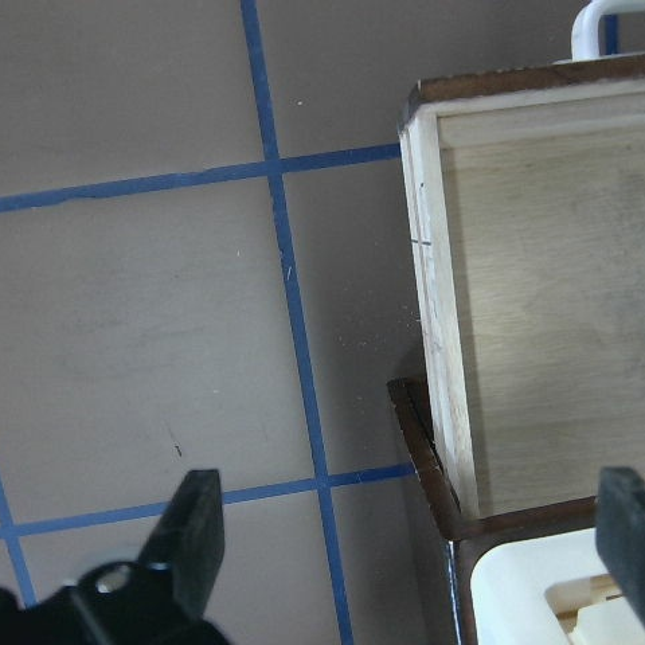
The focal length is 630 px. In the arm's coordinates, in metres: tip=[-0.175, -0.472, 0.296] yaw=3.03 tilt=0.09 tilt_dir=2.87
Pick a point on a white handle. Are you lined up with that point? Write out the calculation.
White handle: at (585, 34)
Where the gripper would land: (351, 284)
Offset right in the image ≈ 0.101 m
Offset up in the image ≈ 0.135 m
Image right, in the arm's axes = (cos(yaw), sin(yaw)) = (cos(3.03), sin(3.03)) = (-0.994, 0.111)
Image up, in the arm's axes = (-sin(yaw), cos(yaw)) = (-0.111, -0.994)
Move = offset right × image right + offset up × image up = 0.101 × (-0.994, 0.111) + 0.135 × (-0.111, -0.994) = (-0.115, -0.123) m
New position = tip + move = (-0.175, -0.472) + (-0.115, -0.123) = (-0.290, -0.595) m
Distance to move = √((-0.115)² + (-0.123)²) = 0.168 m
Lined up (within 0.02 m)? 0.168 ≥ 0.02, so no
